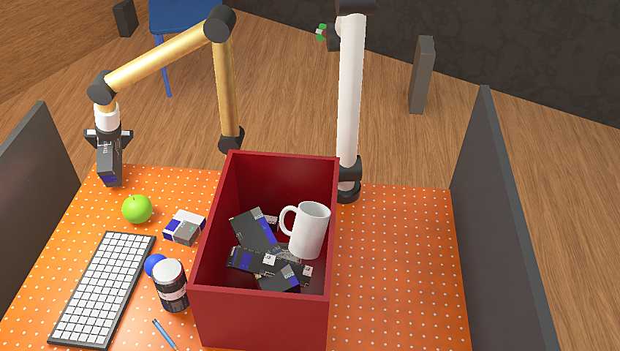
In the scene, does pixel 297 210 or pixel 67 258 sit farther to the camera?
pixel 67 258

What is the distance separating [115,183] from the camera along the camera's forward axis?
133.7 centimetres

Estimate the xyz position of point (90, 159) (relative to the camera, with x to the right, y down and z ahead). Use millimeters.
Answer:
(-1193, -89, 2715)

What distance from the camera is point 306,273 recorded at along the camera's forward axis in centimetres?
102.5

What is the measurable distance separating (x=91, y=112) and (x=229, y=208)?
7.189 ft

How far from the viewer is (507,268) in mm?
881

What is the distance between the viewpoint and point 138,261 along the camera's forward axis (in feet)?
3.892

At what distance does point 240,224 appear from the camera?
108.2 cm

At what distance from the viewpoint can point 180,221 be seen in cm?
126.0

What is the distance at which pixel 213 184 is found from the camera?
54.82 inches

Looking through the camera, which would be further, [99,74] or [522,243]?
[99,74]

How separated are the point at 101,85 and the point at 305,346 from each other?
0.710m

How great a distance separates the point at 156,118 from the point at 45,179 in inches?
65.54

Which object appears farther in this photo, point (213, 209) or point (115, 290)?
point (115, 290)

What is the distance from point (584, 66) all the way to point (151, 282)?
2.704m

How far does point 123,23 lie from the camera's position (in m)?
3.550

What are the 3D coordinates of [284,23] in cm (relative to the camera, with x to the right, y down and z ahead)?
(-19.7, -115.8, 380.0)
